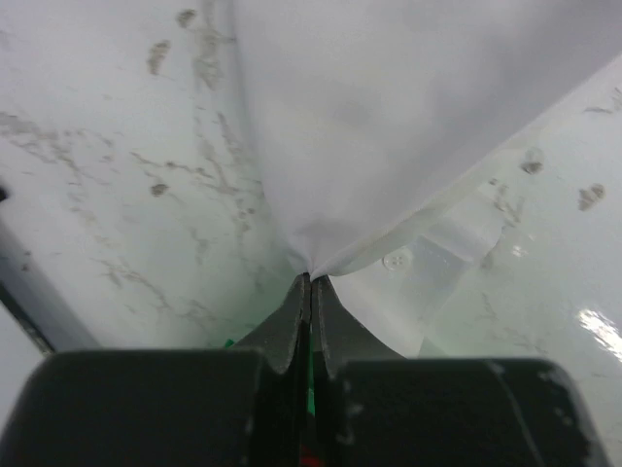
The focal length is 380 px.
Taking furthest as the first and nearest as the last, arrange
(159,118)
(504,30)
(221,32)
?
(159,118)
(221,32)
(504,30)

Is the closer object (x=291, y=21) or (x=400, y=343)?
(x=291, y=21)

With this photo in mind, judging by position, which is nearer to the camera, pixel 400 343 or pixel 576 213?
pixel 576 213

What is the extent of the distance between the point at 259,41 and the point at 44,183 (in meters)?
0.15

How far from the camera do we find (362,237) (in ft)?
0.52

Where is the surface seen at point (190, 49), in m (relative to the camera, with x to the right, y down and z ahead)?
(-0.053, -0.077, 0.157)

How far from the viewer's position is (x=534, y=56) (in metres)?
0.13

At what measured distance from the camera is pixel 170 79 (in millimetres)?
164

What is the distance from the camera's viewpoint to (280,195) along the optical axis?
6.67 inches

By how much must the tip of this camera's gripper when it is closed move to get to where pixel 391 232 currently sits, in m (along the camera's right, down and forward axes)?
(0.032, -0.020, 0.008)

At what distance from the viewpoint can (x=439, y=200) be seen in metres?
0.15

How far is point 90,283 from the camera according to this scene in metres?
0.23

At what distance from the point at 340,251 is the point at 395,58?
0.248 feet

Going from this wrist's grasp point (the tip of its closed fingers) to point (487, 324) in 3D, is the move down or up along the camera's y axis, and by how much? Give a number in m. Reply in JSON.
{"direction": "down", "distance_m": 0.023}

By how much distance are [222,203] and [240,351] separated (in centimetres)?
15.8

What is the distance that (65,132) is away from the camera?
0.19 metres

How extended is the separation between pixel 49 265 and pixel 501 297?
0.26 metres

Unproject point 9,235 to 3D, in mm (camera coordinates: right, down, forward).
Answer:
(-189, 1, 232)

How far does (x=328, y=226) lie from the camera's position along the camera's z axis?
162 mm

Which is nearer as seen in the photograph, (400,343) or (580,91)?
(580,91)

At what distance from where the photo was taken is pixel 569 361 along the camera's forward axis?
0.578 ft

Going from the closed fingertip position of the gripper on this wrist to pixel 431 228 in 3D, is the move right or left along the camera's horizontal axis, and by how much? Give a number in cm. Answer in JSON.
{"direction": "right", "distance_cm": 5.1}

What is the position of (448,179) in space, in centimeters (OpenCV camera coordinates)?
(5.2, -2.2, 14.9)

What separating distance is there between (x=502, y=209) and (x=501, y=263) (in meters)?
0.03

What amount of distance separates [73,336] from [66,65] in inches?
6.99

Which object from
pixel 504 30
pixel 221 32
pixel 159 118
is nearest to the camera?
pixel 504 30

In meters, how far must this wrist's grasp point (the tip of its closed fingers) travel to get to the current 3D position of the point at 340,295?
0.04
